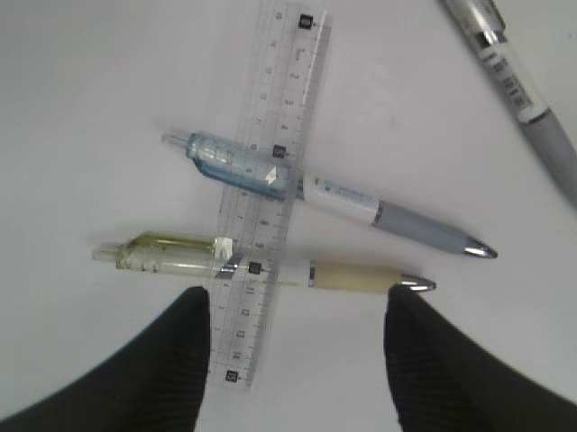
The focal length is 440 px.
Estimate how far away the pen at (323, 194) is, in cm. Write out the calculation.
True size ≈ 14.9 cm
Endpoints: (163, 140), (497, 254)
Size in the image = √((497 − 163)² + (254 − 140)²) = 353 px
Depth = focal length × true size / size in the image = 440 × 14.9 / 353 = 18.6 cm
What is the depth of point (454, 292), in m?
0.197
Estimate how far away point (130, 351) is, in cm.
8.6
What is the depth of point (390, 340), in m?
0.112
